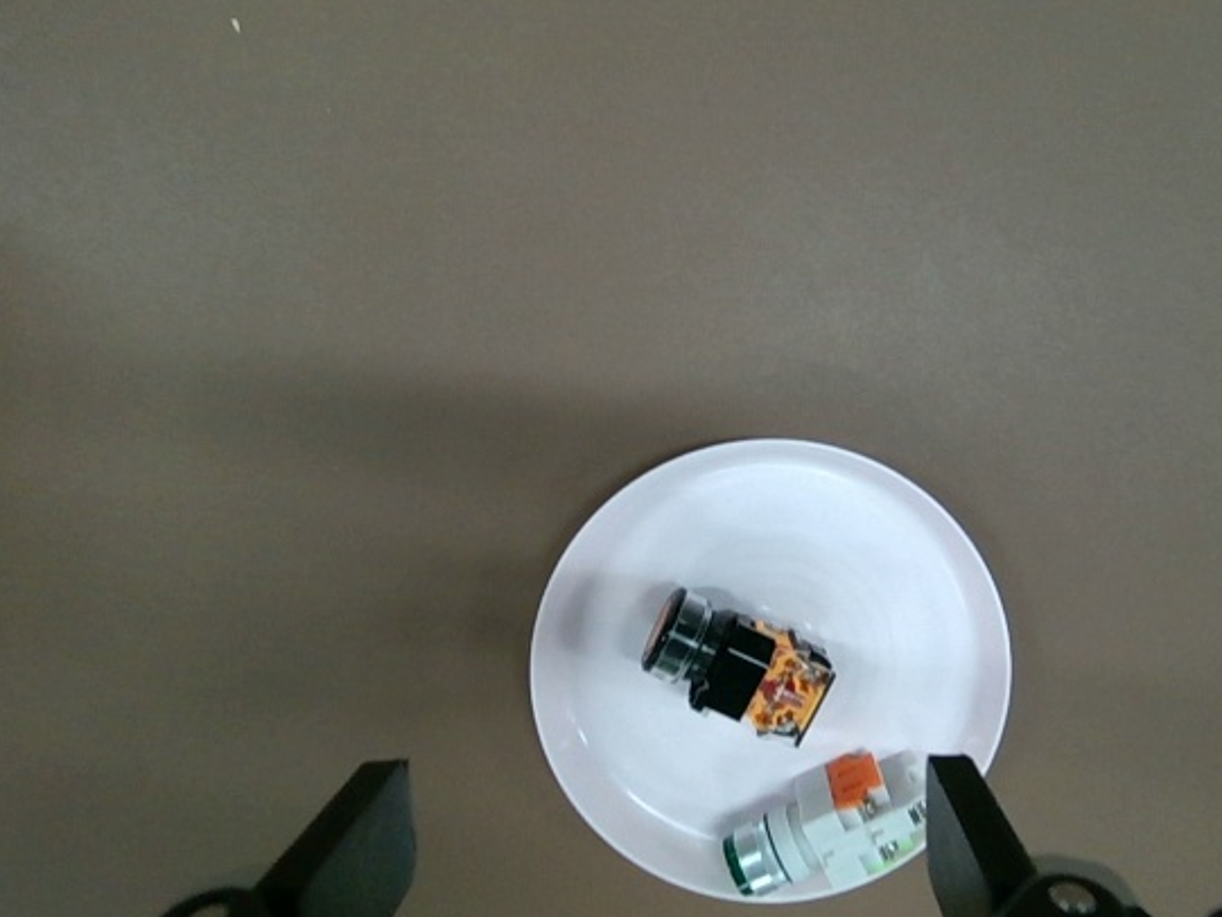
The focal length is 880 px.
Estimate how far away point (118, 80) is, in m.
0.32
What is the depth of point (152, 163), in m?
0.33
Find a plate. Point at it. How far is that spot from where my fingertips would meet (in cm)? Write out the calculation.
Where the fingertips would meet: pixel (668, 773), depth ≈ 16.4 cm
Plate: pixel (802, 536), depth ≈ 34.1 cm
Forward = object depth - fingertip depth = 34.1 - 16.4 = 17.7 cm
Right of the fingertips ≈ 4.1 cm
Down from the fingertips ≈ -2.8 cm
Straight-line distance = sqrt(forward^2 + right^2 + down^2) = sqrt(17.7^2 + 4.1^2 + (-2.8)^2) = 18.4 cm
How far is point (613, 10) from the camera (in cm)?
32.2
